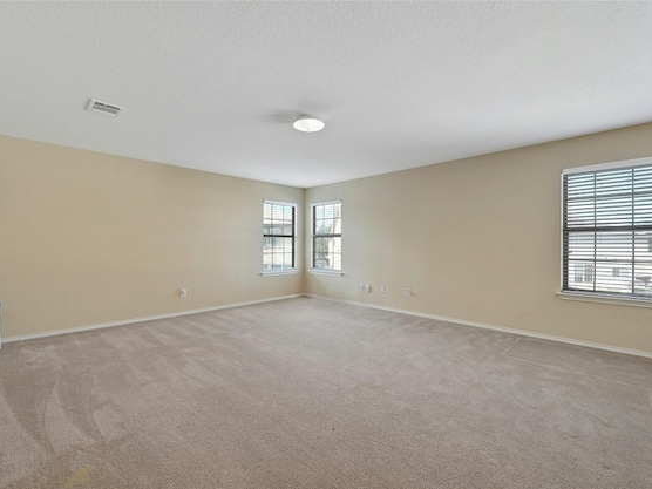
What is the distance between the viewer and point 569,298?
3969mm

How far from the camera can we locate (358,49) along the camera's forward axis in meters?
2.13

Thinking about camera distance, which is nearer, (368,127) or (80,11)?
(80,11)

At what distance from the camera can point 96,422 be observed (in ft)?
6.88

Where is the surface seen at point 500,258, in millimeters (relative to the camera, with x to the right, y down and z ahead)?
(2394, 194, 4513)

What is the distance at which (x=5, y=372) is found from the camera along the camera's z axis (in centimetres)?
286

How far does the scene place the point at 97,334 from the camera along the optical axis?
408 cm

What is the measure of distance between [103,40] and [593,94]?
12.4 feet

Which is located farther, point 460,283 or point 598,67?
point 460,283

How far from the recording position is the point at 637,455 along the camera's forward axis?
74.7 inches

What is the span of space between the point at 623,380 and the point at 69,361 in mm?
5181

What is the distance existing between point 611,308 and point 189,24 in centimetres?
485

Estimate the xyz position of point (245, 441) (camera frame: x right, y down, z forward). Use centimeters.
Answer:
(-49, 120, 195)

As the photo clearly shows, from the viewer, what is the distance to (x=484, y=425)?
218cm

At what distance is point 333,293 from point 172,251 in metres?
3.17

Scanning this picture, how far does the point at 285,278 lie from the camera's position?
6.89 m

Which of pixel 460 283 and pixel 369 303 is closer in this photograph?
pixel 460 283

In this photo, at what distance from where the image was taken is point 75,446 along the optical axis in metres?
1.85

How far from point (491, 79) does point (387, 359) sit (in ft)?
8.84

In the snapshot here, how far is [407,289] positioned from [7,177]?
5.68 meters

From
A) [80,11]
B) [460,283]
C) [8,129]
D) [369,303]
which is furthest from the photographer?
[369,303]

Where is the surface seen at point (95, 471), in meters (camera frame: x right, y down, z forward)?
(-1.21, 1.19, 1.65)

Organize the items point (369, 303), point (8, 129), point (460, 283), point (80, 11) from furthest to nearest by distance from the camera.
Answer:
point (369, 303), point (460, 283), point (8, 129), point (80, 11)
